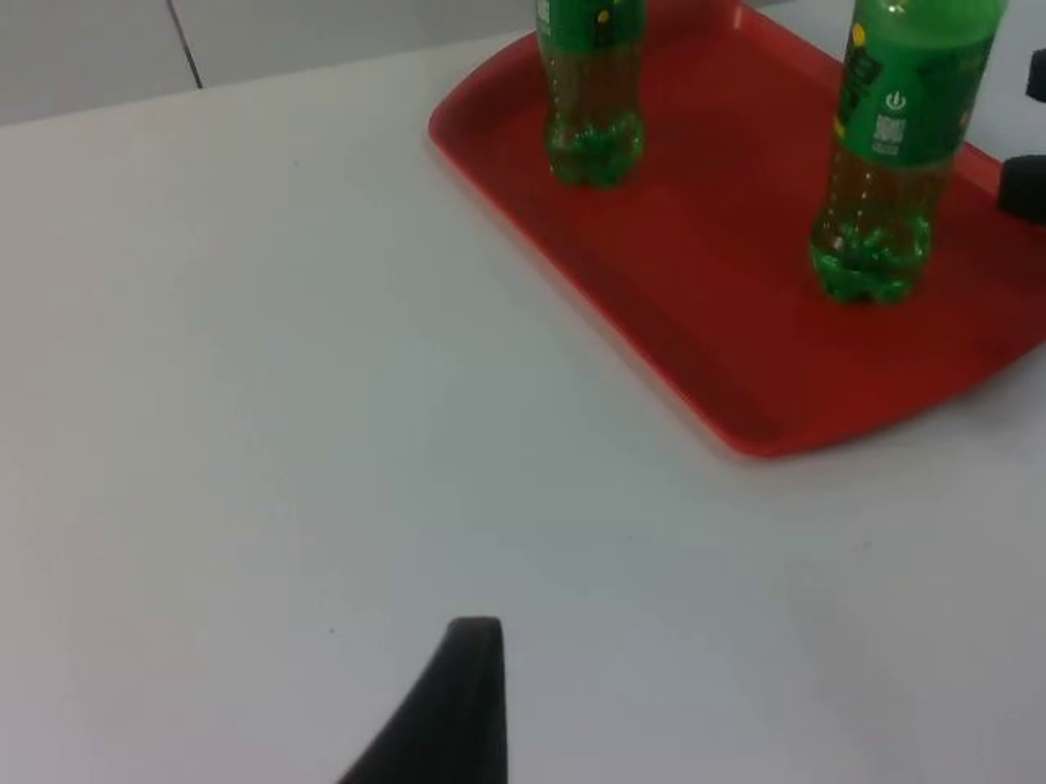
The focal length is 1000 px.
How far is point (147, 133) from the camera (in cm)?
68.3
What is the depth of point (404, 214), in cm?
61.4
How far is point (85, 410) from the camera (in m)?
0.53
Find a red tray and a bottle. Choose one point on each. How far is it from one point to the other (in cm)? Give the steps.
Red tray: pixel (688, 253), depth: about 57.3 cm
Bottle: pixel (917, 53), depth: about 42.3 cm
Gap in the image plane: about 9.3 cm
Depth gap = 57.3 - 42.3 = 15.0 cm
Distance = sqrt(gap in the image plane^2 + depth gap^2) = sqrt(9.3^2 + 15.0^2) = 17.6 cm
